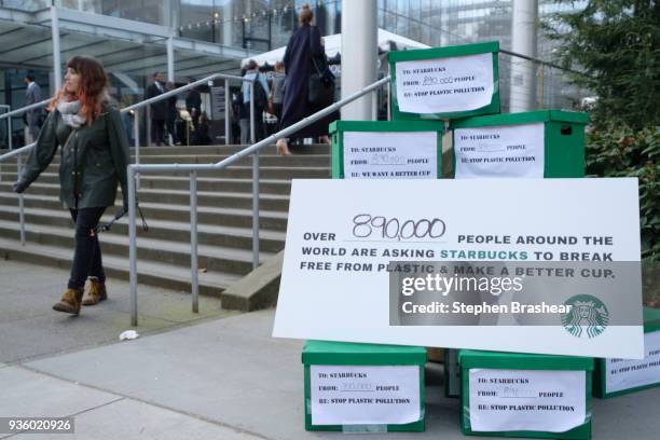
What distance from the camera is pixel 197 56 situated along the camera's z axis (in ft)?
65.3

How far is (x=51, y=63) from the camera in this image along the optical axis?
19766mm

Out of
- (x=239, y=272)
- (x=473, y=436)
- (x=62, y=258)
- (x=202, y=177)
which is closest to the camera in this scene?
(x=473, y=436)

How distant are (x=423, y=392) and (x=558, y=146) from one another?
139 centimetres

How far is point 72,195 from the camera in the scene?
17.0ft

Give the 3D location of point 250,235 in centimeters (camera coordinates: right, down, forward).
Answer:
(-77, 15, 671)

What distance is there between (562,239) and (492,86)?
1052mm

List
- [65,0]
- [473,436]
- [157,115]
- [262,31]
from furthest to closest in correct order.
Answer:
[262,31] > [65,0] > [157,115] > [473,436]

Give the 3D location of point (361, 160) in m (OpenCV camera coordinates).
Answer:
(0.17, -0.32, 3.65)

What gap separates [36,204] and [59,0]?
11.3 metres

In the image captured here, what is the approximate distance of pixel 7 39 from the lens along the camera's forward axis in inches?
663

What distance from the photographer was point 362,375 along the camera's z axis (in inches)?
120

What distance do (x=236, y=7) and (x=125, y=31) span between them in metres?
7.65

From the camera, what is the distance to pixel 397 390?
304 centimetres

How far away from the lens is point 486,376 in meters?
2.98

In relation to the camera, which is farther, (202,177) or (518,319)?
(202,177)

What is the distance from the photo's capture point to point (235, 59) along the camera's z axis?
20875mm

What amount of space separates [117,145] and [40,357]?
1.71m

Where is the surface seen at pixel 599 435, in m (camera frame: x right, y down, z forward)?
(1.18, 0.94, 3.02)

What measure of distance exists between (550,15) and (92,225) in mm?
5246

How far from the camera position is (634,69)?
22.3 ft

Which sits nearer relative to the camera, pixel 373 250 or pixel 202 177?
pixel 373 250

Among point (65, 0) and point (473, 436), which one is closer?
point (473, 436)
